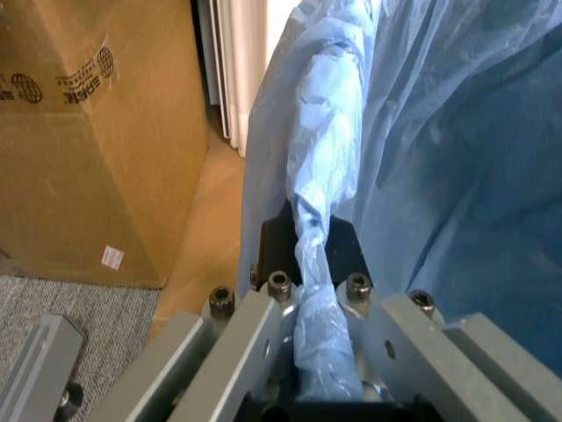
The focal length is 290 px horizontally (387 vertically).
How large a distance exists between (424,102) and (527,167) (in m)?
0.08

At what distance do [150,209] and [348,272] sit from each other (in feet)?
1.40

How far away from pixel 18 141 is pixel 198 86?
34.3 cm

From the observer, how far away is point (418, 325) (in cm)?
7.2

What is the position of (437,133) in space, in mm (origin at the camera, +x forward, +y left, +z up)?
(203, -116, 43)

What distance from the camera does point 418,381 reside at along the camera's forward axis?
0.224 feet

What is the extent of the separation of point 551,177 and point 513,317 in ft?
0.26

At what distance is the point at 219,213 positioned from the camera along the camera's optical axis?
0.63 metres

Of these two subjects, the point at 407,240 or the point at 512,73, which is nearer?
the point at 512,73

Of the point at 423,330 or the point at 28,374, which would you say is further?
the point at 28,374

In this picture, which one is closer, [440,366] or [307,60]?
[440,366]

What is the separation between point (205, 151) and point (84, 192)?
0.34 m

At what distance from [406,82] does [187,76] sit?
0.47m

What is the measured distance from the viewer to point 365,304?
0.09 metres

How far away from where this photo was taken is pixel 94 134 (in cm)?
32.7

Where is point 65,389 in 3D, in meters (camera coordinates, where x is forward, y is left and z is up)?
(0.429, 0.325, -0.203)

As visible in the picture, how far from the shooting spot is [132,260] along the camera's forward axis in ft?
1.56

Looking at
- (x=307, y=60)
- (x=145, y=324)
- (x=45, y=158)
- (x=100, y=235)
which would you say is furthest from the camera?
(x=145, y=324)

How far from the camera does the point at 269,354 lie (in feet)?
0.28

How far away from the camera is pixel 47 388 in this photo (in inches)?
14.83

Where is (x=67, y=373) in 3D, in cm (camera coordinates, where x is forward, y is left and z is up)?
(41.0, 30.7, -17.7)

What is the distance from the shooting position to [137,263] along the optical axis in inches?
18.89

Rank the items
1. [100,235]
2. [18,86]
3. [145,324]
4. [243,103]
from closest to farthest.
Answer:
[18,86] → [100,235] → [145,324] → [243,103]
